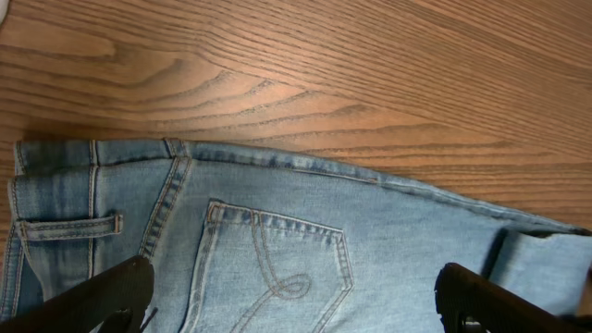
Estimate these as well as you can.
how far left-right is the pocket at (272, 283) relative to the hand
Round it.
=> 2 centimeters left
Self-check: in my camera frame, up or down to aim at the pocket at (272, 283)?
=> down
Could you estimate how far the denim is from the fingertips of the gripper? Round it.
=> 16 centimeters
how far forward must the claw go to be level with the pocket at (272, 283)
Round it.
=> 11 centimeters
